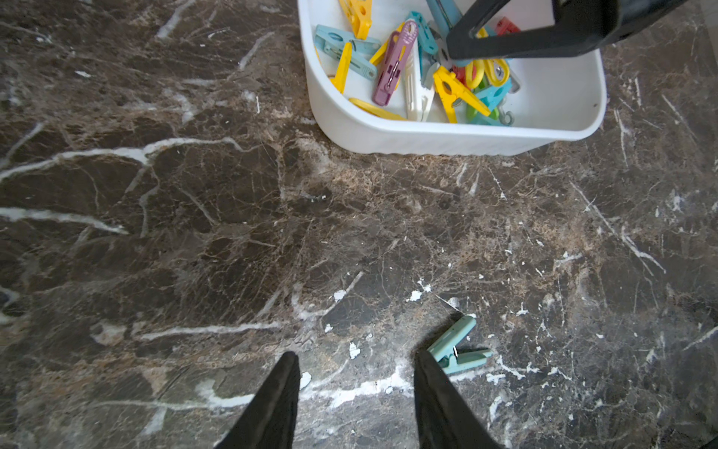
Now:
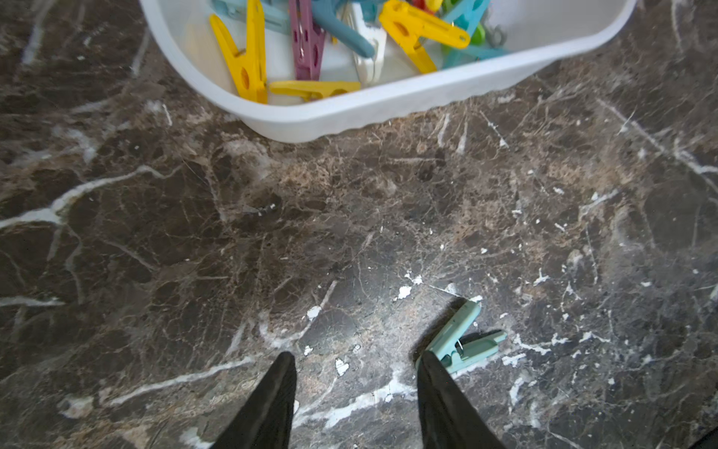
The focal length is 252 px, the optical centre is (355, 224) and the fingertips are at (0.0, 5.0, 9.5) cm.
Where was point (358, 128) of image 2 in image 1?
[401, 154]
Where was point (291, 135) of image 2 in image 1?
[356, 142]
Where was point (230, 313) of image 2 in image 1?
[269, 278]
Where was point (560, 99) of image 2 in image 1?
[545, 175]
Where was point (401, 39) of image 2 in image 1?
[445, 96]
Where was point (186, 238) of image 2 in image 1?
[248, 204]
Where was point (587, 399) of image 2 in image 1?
[551, 429]
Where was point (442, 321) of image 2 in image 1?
[442, 329]
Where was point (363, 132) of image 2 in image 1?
[403, 159]
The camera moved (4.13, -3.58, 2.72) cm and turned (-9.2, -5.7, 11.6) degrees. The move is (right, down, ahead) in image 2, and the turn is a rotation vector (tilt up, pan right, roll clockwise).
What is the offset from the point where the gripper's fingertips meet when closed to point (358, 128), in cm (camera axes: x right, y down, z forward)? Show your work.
Same point in image 1: (401, 154)
Lens distortion: small
Without the rotation = (401, 154) rotated by (9.2, 5.7, -11.6) degrees = (410, 95)
Shift in x = 410 - 358 = 52 px
Pixels from centre = 410 - 355 = 55 px
Depth = (focal length * move right - pixels from centre * move ahead) / shift = (252 * 4.13 - 55 * 2.72) / 52 = (1040.76 - 149.6) / 52 = 891.16 / 52 = 17.1 cm
Right of the camera: about 0.2 cm
Down from the camera: about -6.1 cm
Offset = (right, down, depth) - fingertips = (0.2, -6.1, 17.1) - (0.0, 5.0, 9.5) = (0.2, -11.1, 7.6) cm
Between the fingers? no
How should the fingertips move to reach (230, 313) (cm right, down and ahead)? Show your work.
Same point in image 1: (269, 278)
Lens distortion: small
Without the rotation = (269, 278) rotated by (9.2, 5.7, -11.6) degrees = (306, 249)
Shift in x = 306 - 230 = 76 px
Pixels from centre = 306 - 355 = -49 px
Depth = (focal length * move right - pixels from centre * move ahead) / shift = (252 * 4.13 - (-49) * 2.72) / 76 = (1040.76 - (-133.28)) / 76 = 1174.04 / 76 = 15.4 cm
Right of the camera: about -7.6 cm
Down from the camera: about 5.1 cm
Offset = (right, down, depth) - fingertips = (-7.6, 5.1, 15.4) - (0.0, 5.0, 9.5) = (-7.6, 0.1, 5.9) cm
Between the fingers? no
